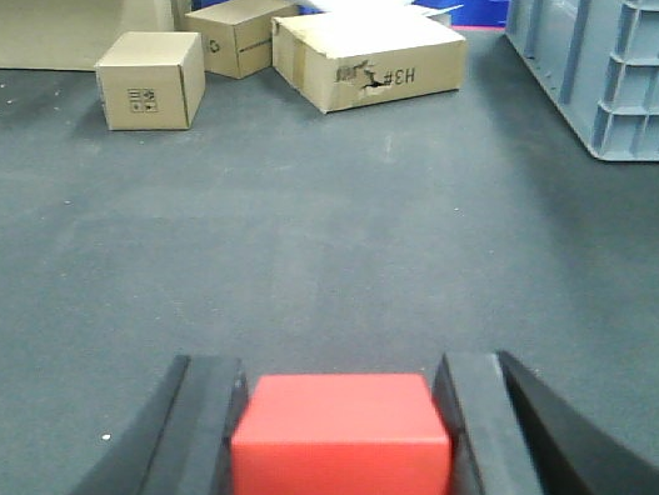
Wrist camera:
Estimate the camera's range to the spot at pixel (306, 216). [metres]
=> Approximately 0.689 metres.
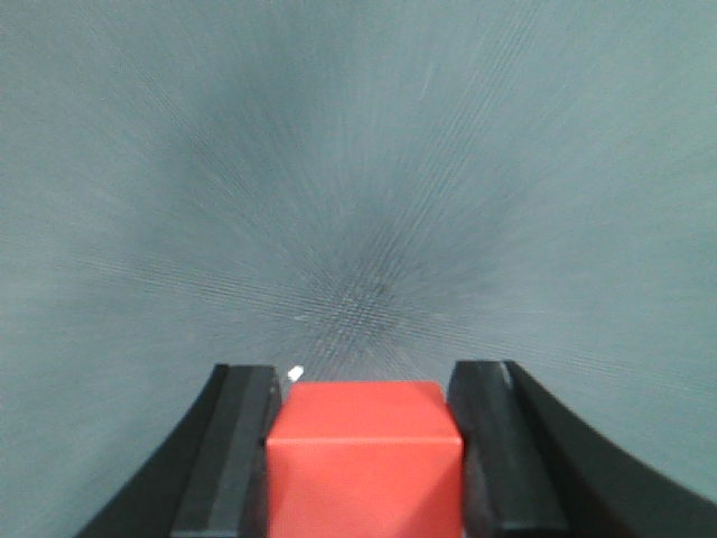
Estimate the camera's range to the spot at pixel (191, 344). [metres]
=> Approximately 0.175 metres.
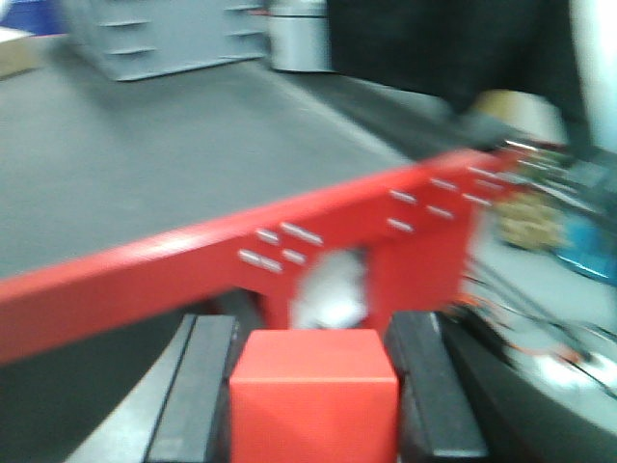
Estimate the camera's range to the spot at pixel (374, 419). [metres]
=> Approximately 0.091 metres.
